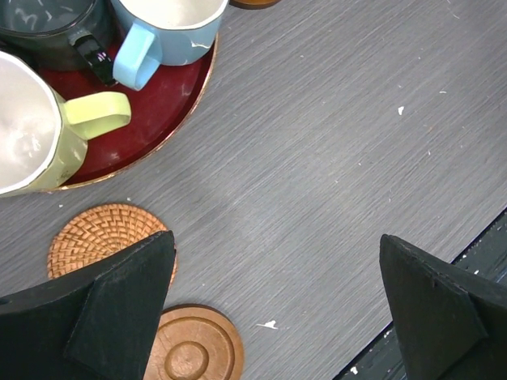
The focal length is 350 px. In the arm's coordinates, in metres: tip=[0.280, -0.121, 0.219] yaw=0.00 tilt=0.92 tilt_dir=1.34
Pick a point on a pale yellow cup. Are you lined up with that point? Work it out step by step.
Pale yellow cup: at (15, 133)
Where the gripper would land if it went straight down: (219, 218)
Gap right in the picture ≈ -0.166 m
Gap up in the picture ≈ 0.072 m
Picture right, in the arm's axes = (cos(yaw), sin(yaw)) = (cos(0.00), sin(0.00)) = (1.000, 0.000)
Picture up, in the arm's axes = (-sin(yaw), cos(yaw)) = (0.000, 1.000)
Move = gap right × picture right + gap up × picture up = -0.166 × (1.000, 0.000) + 0.072 × (0.000, 1.000) = (-0.166, 0.072) m
Goal = tip + move = (0.280, -0.121) + (-0.166, 0.072) = (0.114, -0.049) m
Length of the move = √((-0.166)² + 0.072²) = 0.181 m
Lined up (within 0.02 m)? 0.181 ≥ 0.02, so no
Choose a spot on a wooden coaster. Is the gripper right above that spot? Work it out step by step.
Wooden coaster: at (111, 226)
Where the gripper would land if it went straight down: (219, 218)
Gap right in the picture ≈ -0.098 m
Gap up in the picture ≈ -0.006 m
Picture right, in the arm's axes = (cos(yaw), sin(yaw)) = (cos(0.00), sin(0.00)) = (1.000, 0.000)
Picture up, in the arm's axes = (-sin(yaw), cos(yaw)) = (0.000, 1.000)
Move = gap right × picture right + gap up × picture up = -0.098 × (1.000, 0.000) + (-0.006) × (0.000, 1.000) = (-0.098, -0.006) m
Goal = tip + move = (0.280, -0.121) + (-0.098, -0.006) = (0.182, -0.127) m
Length of the move = √((-0.098)² + (-0.006)²) = 0.098 m
Lined up (within 0.02 m)? 0.098 ≥ 0.02, so no
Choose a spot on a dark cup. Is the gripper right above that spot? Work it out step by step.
Dark cup: at (51, 36)
Where the gripper would land if it went straight down: (219, 218)
Gap right in the picture ≈ -0.119 m
Gap up in the picture ≈ 0.123 m
Picture right, in the arm's axes = (cos(yaw), sin(yaw)) = (cos(0.00), sin(0.00)) = (1.000, 0.000)
Picture up, in the arm's axes = (-sin(yaw), cos(yaw)) = (0.000, 1.000)
Move = gap right × picture right + gap up × picture up = -0.119 × (1.000, 0.000) + 0.123 × (0.000, 1.000) = (-0.119, 0.123) m
Goal = tip + move = (0.280, -0.121) + (-0.119, 0.123) = (0.161, 0.002) m
Length of the move = √((-0.119)² + 0.123²) = 0.171 m
Lined up (within 0.02 m)? 0.171 ≥ 0.02, so no
